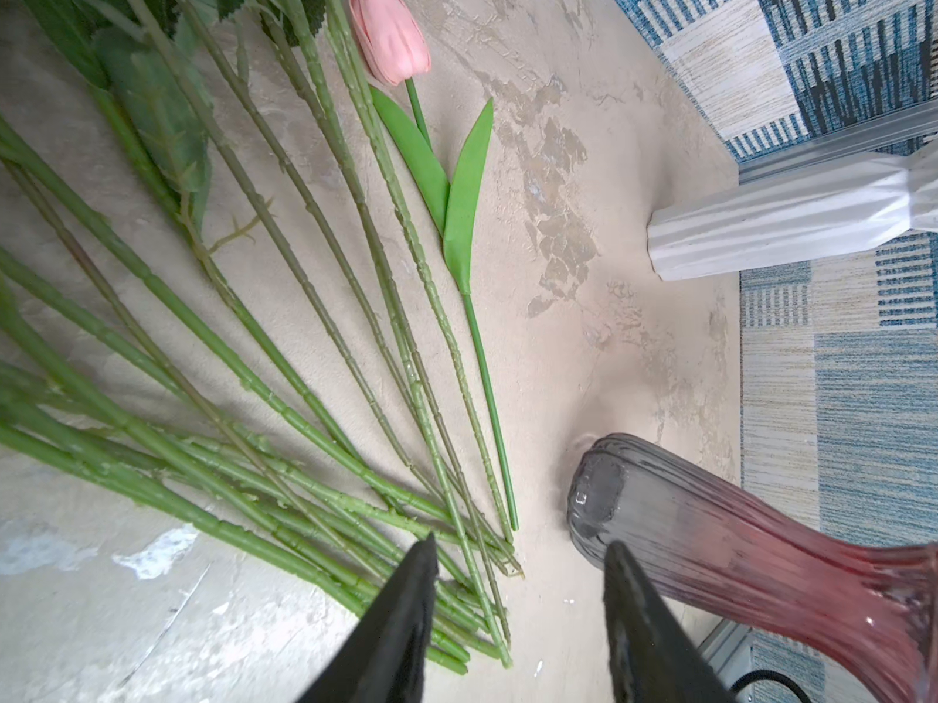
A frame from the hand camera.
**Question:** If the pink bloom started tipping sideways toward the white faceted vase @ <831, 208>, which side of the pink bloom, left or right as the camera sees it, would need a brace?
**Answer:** right

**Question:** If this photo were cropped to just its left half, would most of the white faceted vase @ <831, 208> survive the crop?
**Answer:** no

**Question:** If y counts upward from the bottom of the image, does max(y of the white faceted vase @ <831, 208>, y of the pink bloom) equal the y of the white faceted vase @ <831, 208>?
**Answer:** no

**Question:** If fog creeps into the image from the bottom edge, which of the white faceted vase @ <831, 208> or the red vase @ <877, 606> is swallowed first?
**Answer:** the red vase

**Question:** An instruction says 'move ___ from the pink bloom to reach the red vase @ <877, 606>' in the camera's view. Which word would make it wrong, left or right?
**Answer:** left

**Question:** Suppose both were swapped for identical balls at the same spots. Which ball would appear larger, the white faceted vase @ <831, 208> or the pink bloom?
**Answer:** the pink bloom

